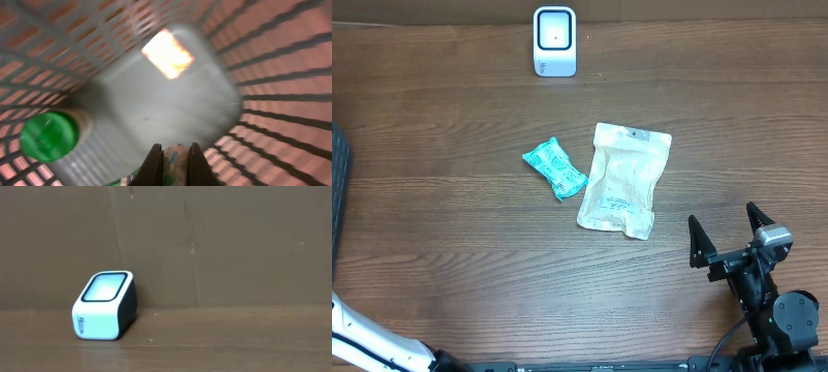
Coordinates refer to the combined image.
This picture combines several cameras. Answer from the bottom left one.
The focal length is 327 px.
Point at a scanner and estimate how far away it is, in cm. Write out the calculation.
Position in the image: (105, 303)
Edge pixels: (73, 306), (136, 306)
Span in the image = 136 - 73 = 63 px
Real span ≈ 11.3 cm
Distance from the camera = focal length × real span / span in the image = 327 × 11.3 / 63 = 58.7 cm
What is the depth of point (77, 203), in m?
0.633
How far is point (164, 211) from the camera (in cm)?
59.6
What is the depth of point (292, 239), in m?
0.559
